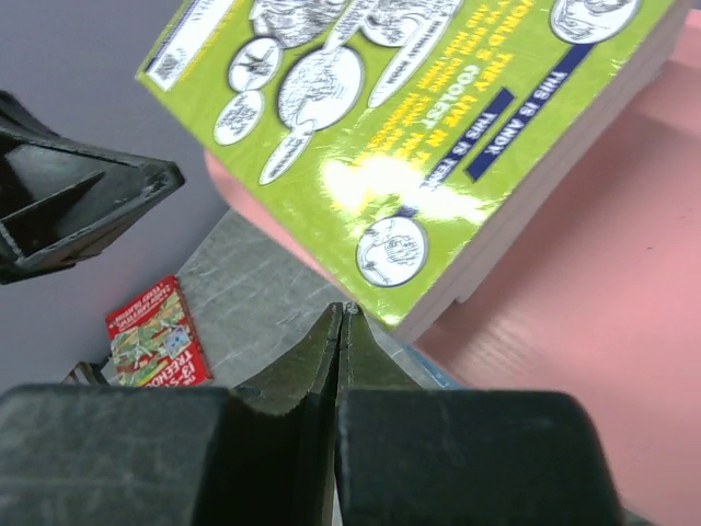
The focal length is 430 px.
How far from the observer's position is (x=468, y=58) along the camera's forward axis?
13.9 centimetres

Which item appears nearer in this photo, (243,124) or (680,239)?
(680,239)

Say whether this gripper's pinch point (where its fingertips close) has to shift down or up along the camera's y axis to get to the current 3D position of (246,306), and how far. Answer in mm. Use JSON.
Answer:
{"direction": "down", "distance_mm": 50}

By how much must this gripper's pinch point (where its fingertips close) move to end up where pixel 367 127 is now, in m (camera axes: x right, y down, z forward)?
(0.008, -0.065, 0.001)

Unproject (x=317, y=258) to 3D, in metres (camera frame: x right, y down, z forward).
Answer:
(-0.014, -0.001, 0.148)

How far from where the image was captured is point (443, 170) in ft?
0.437

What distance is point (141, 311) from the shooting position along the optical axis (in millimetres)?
687

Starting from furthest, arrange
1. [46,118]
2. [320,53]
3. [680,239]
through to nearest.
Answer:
1. [46,118]
2. [320,53]
3. [680,239]

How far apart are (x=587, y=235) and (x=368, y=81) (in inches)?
3.89

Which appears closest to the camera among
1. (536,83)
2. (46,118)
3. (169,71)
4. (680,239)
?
(536,83)

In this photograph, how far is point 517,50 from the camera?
0.132 meters

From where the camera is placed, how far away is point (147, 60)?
0.724 ft

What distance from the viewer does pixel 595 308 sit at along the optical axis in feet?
0.492

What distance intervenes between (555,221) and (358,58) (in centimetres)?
9.7

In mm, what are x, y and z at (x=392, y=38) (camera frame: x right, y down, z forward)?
(12, -80, 155)

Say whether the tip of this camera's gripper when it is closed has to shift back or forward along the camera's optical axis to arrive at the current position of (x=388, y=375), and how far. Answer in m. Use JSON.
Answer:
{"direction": "back", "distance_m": 0.065}

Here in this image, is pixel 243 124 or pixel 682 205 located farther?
pixel 243 124

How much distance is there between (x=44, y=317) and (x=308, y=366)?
2.310 feet

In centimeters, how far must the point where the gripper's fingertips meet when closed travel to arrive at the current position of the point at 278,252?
52.6

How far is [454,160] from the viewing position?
132 mm

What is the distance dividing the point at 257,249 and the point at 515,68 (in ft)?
1.920

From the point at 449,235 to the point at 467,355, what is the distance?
0.056 m

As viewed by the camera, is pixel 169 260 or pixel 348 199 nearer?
pixel 348 199

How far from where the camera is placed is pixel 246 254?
0.680 meters

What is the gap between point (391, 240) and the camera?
13.6 centimetres

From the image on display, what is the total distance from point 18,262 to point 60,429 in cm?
22.1

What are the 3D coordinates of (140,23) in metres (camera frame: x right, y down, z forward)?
(-0.268, -0.291, 0.521)
